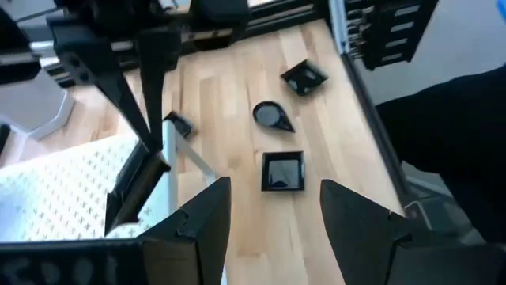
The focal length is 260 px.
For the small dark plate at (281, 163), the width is 0.062 metres.
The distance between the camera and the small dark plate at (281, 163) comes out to 0.398 metres.
